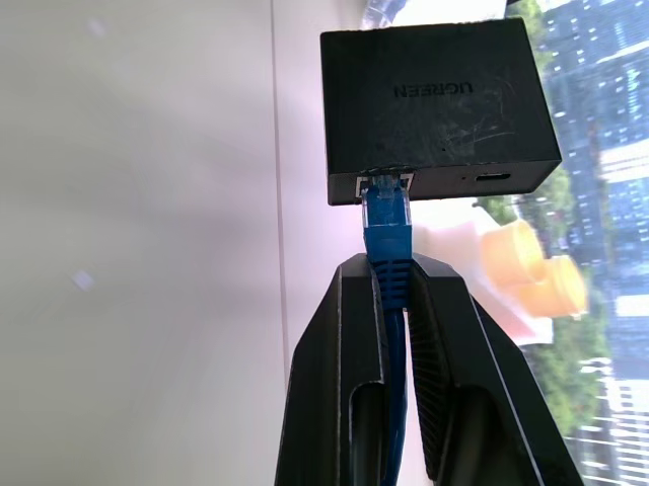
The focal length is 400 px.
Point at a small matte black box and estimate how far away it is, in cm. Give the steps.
Location: (440, 105)
Edge pixels: (326, 118), (545, 104)
Apparent size = sqrt((545 - 326)^2 + (118 - 104)^2) = 219 px
Physical size: about 5.3 cm
Distance = focal length * physical size / apparent size = 400 * 5.3 / 219 = 9.7 cm
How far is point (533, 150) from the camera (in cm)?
9.3
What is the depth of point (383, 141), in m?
0.09
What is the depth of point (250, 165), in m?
0.23
